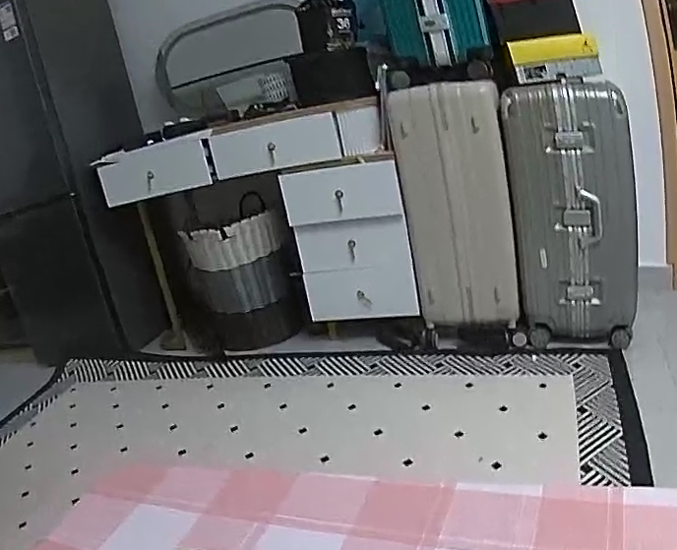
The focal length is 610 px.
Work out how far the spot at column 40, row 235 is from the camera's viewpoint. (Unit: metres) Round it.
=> 2.5 m
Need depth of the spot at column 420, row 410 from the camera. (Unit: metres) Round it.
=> 1.8 m
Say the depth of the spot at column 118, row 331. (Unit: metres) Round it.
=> 2.5 m
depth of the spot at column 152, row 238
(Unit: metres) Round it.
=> 2.5 m
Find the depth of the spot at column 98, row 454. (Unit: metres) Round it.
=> 1.8 m
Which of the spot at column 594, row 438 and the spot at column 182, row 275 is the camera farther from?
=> the spot at column 182, row 275
